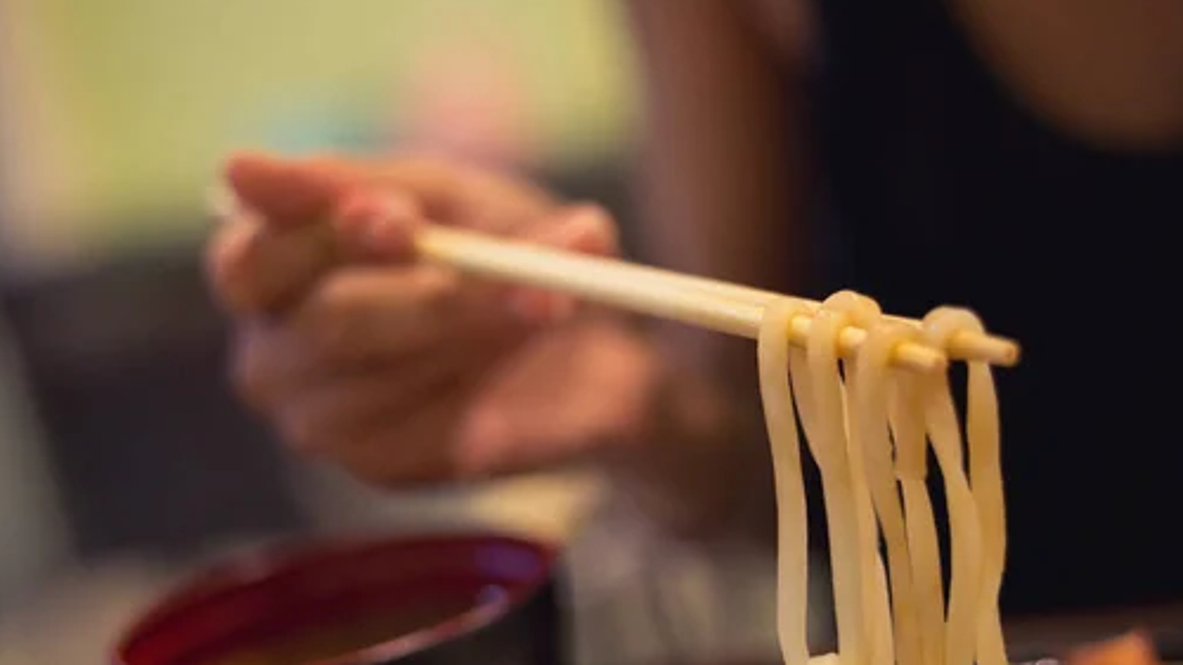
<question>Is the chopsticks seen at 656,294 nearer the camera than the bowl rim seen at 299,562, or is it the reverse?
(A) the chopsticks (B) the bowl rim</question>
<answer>A</answer>
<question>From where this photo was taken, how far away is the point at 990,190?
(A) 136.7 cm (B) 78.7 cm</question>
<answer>B</answer>
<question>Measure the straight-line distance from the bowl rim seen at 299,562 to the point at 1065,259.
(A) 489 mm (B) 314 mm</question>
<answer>B</answer>
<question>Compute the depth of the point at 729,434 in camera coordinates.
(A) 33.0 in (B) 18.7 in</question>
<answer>A</answer>
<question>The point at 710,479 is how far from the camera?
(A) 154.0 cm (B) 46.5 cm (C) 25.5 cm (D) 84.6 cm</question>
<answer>D</answer>
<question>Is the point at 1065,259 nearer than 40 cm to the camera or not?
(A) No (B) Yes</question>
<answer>A</answer>
